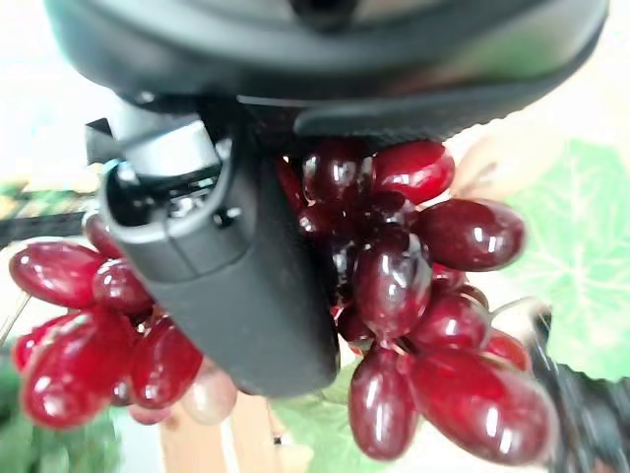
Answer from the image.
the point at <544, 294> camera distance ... 7.5 in
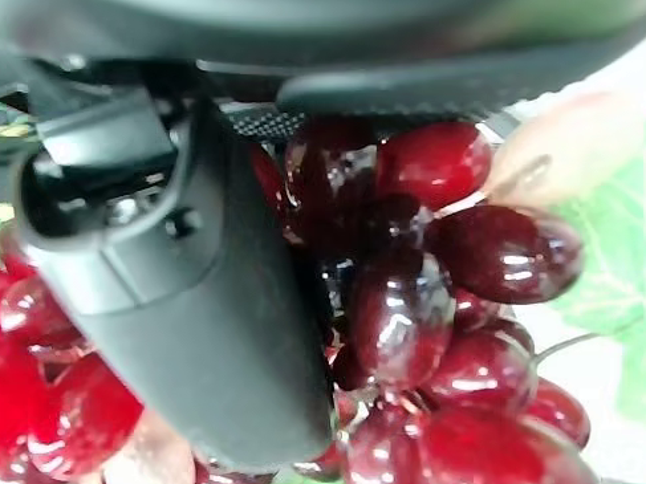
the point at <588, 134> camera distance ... 4.2 in
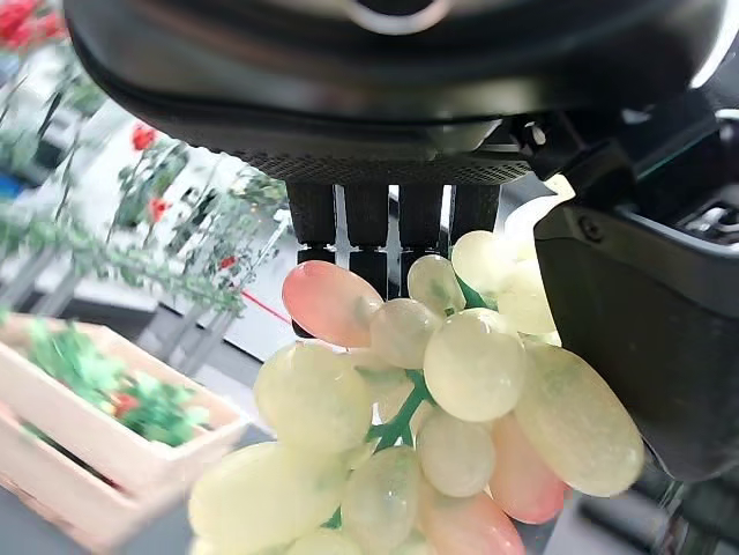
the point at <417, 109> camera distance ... 2.2 in
